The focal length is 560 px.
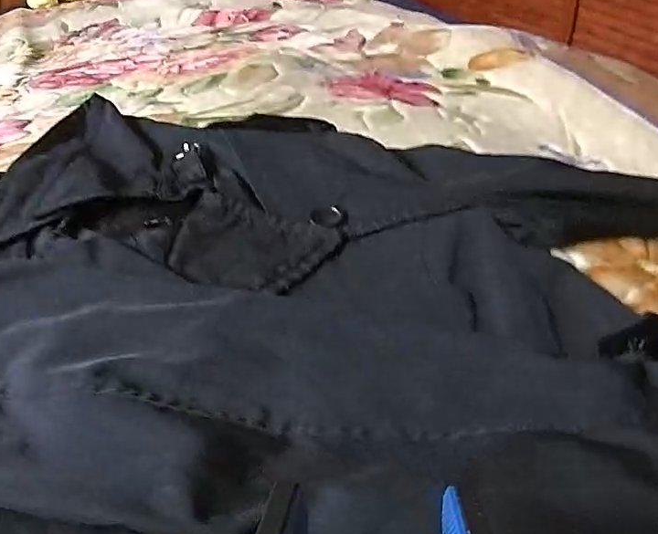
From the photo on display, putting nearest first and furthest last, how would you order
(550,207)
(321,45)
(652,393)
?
(652,393) < (550,207) < (321,45)

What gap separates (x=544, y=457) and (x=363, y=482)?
2.59 inches

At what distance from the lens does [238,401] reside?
223 millimetres

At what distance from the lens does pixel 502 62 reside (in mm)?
670

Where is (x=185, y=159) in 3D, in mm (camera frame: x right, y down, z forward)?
(-110, -85, 421)

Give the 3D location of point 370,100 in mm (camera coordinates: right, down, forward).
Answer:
(43, -185, 607)

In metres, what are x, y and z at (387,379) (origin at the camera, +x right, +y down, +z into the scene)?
(0.024, 0.047, 0.234)

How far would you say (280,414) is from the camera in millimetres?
218

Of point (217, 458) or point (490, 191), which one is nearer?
point (217, 458)

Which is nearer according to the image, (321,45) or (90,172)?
(90,172)

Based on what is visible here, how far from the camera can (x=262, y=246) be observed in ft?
1.10

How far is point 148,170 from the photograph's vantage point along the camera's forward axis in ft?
1.36

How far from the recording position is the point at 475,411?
21.3 cm

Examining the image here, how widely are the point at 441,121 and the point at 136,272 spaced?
1.208 feet

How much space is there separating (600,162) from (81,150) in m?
0.47

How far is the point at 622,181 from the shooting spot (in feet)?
1.23

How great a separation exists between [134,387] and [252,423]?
5.3 cm

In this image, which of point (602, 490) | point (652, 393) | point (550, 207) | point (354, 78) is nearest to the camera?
point (602, 490)

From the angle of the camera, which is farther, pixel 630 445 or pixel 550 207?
pixel 550 207

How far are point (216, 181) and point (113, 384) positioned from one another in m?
0.21

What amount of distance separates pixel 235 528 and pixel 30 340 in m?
0.16

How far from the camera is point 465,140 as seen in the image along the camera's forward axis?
0.52 meters

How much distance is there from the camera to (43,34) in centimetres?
108.8
